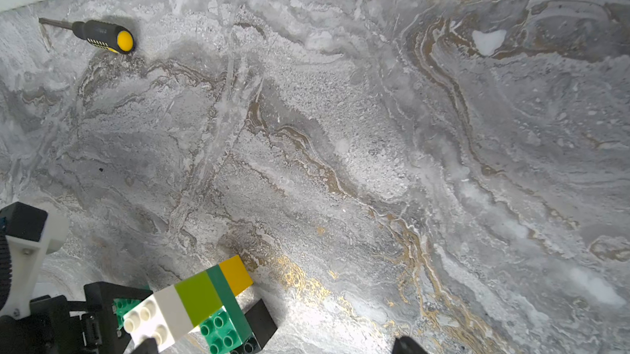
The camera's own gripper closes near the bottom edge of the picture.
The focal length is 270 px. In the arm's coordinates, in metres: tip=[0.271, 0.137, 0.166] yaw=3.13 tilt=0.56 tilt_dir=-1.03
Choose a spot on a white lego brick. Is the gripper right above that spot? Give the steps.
White lego brick: pixel (159, 320)
Spot straight below the gripper: (335, 262)
Offset right in the image ~ -0.097 m
Offset up in the image ~ -0.021 m
Image right, in the arm's axes = (cos(yaw), sin(yaw)) = (cos(3.13), sin(3.13)) = (-1.000, 0.012)
Image up, in the arm's axes = (-sin(yaw), cos(yaw)) = (-0.012, -1.000)
Move = offset right * image right + offset up * image up = -0.097 * (-1.000, 0.012) + (-0.021) * (-0.012, -1.000) = (0.097, 0.020) m
Target = tip + move = (0.271, 0.137) + (0.097, 0.020) = (0.368, 0.157) m
Length of the move = sqrt(0.097**2 + 0.020**2) = 0.099 m
Lined up (within 0.02 m)? 0.099 >= 0.02, so no
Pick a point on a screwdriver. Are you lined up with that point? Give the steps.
Screwdriver: pixel (111, 37)
Spot straight below the gripper: (335, 262)
Offset right in the image ~ -0.239 m
Offset up in the image ~ 0.215 m
Image right, in the arm's axes = (cos(yaw), sin(yaw)) = (cos(3.13), sin(3.13)) = (-1.000, 0.012)
Image up, in the arm's axes = (-sin(yaw), cos(yaw)) = (-0.012, -1.000)
Move = offset right * image right + offset up * image up = -0.239 * (-1.000, 0.012) + 0.215 * (-0.012, -1.000) = (0.236, -0.218) m
Target = tip + move = (0.271, 0.137) + (0.236, -0.218) = (0.507, -0.081) m
Length of the move = sqrt(0.236**2 + (-0.218)**2) = 0.321 m
Lined up (within 0.02 m)? 0.321 >= 0.02, so no
